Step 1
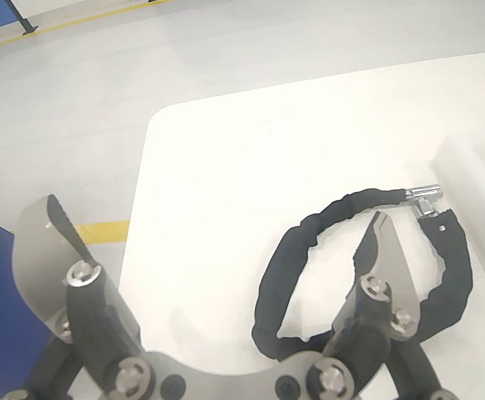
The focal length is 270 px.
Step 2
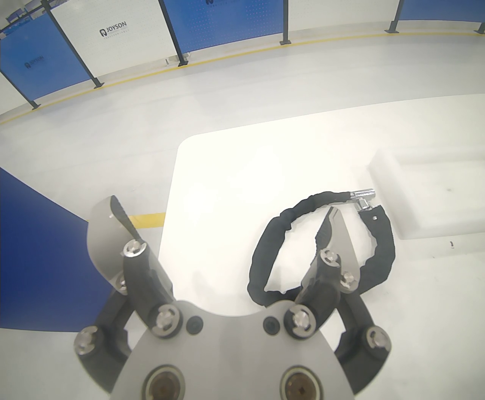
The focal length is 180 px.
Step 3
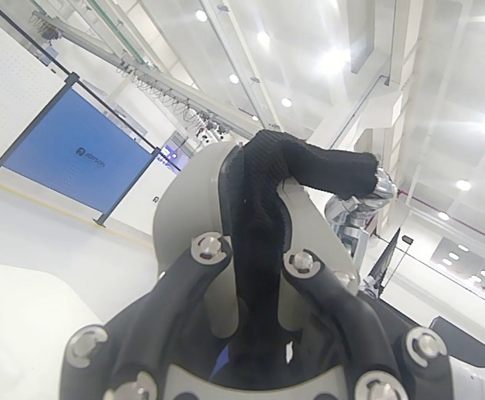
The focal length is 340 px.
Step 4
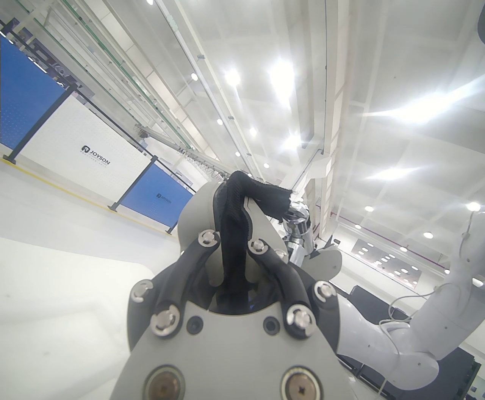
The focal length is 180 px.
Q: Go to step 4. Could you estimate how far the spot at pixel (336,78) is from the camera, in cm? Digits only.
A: 259.7
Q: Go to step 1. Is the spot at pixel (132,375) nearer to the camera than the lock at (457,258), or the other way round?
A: spot at pixel (132,375)
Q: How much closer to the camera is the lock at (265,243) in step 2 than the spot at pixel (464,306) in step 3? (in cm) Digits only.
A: 541.0
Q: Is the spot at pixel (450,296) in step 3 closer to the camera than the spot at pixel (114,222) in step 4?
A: no
